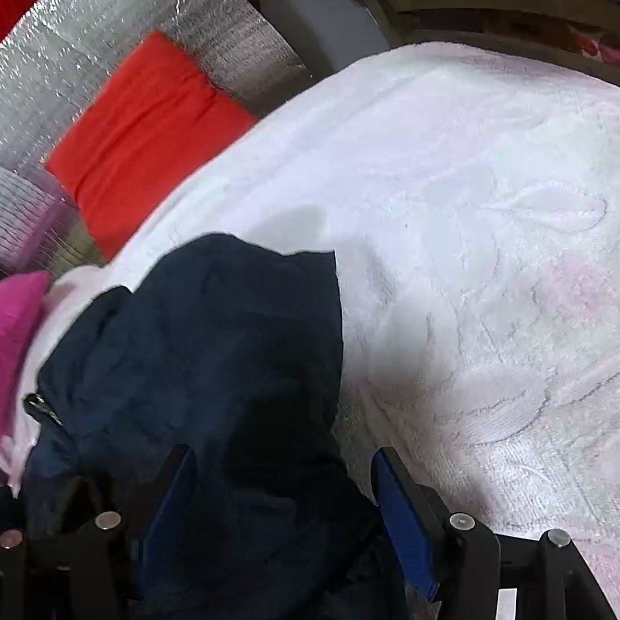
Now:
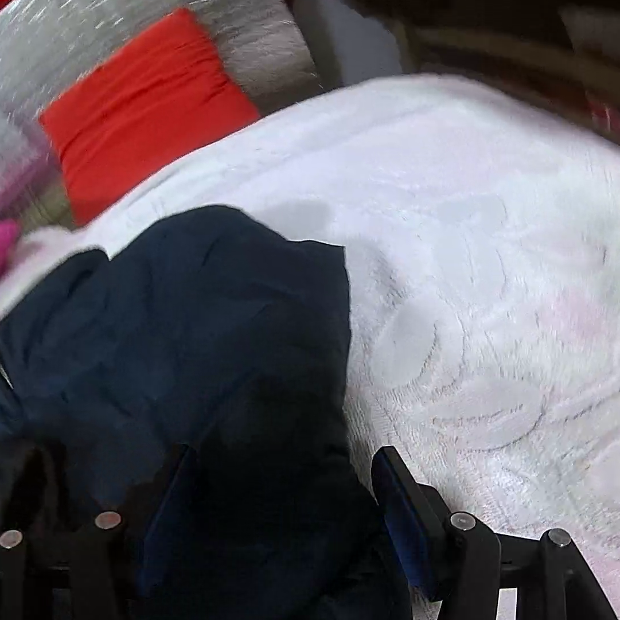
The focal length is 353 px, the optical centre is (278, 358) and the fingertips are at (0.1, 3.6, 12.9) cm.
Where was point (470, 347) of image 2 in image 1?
[465, 335]
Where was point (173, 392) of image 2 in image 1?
[189, 417]
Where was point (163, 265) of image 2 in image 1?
[173, 299]
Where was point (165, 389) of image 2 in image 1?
[183, 417]
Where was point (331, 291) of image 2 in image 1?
[320, 301]
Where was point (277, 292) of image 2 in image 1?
[271, 311]
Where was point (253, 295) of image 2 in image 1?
[249, 316]
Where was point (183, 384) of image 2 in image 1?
[195, 413]
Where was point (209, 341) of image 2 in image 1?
[214, 366]
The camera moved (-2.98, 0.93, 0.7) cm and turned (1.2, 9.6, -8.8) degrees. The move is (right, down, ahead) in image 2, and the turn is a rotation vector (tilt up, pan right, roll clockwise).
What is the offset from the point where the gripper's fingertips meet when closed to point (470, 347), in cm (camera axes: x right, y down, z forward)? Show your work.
In image 1: (465, 335)
Lens distortion: large, but it mostly cancels out here
Corrected for the turn = (465, 335) rotated by (-1.2, -9.6, 8.8) degrees = (396, 366)
Disparity in x = 396 - 470 = -74 px
Pixels from centre = 396 - 278 = 118 px
Depth = (focal length * move right - pixels from centre * move ahead) / disparity = (353 * (-2.98) - 118 * 0.7) / (-74) = (-1051.94 - 82.6) / (-74) = -1134.54 / (-74) = 15.3 cm
Right of the camera ≈ 9.3 cm
Down from the camera ≈ -0.5 cm
From the fingertips = (right, down, depth) - fingertips = (9.3, -0.5, 15.3) - (0.1, 3.6, 12.9) = (9.2, -4.1, 2.4) cm
Between the fingers? no
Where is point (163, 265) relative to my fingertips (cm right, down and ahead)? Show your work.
In image 1: (173, 299)
Lens distortion: small
Corrected for the turn = (173, 299) rotated by (-1.2, -9.6, 8.8) degrees = (116, 282)
Disparity in x = 116 - 163 = -47 px
Pixels from centre = 116 - 278 = -162 px
Depth = (focal length * move right - pixels from centre * move ahead) / disparity = (353 * (-2.98) - (-162) * 0.7) / (-47) = (-1051.94 - (-113.4)) / (-47) = -938.54 / (-47) = 20.0 cm
Right of the camera ≈ -6.9 cm
Down from the camera ≈ -5.5 cm
From the fingertips = (right, down, depth) - fingertips = (-6.9, -5.5, 20.0) - (0.1, 3.6, 12.9) = (-7.0, -9.1, 7.1) cm
Between the fingers? no
